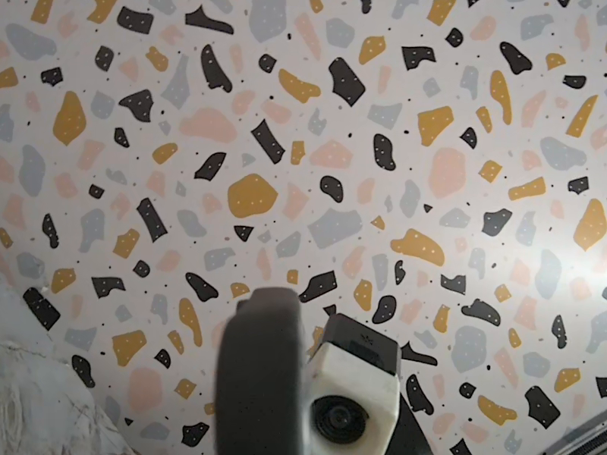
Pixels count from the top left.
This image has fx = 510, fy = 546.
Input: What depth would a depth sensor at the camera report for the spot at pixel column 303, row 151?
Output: approximately 0.689 m
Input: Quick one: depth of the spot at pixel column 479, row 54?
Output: approximately 0.702 m
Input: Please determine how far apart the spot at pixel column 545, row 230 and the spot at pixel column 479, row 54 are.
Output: approximately 0.238 m
